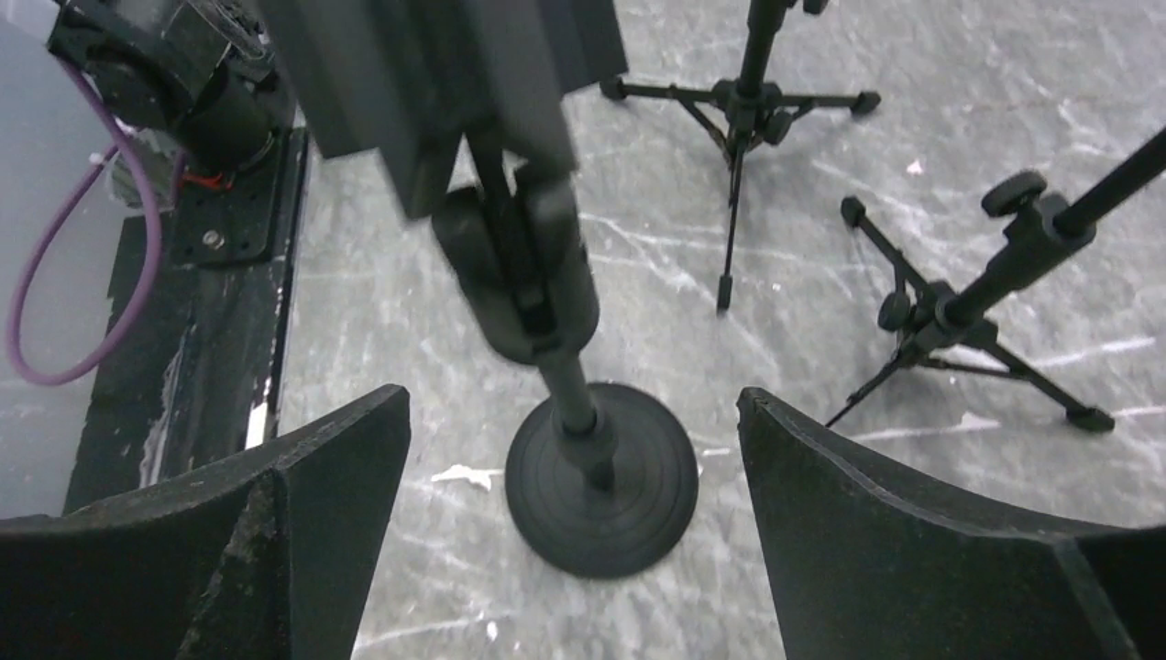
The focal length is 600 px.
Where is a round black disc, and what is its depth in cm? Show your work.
Pixel: (601, 532)
Opposite edges: (513, 515), (692, 450)
Apparent span = √((692 - 513)² + (515 - 450)²) = 190 px
Real span ≈ 10.6 cm
Distance from the camera = focal length · real span / apparent span = 600 · 10.6 / 190 = 33.5 cm
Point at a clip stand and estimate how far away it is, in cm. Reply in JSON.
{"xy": [751, 99], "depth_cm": 35.3}
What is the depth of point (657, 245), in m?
0.401
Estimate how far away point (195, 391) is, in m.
0.380
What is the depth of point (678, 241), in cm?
40.1
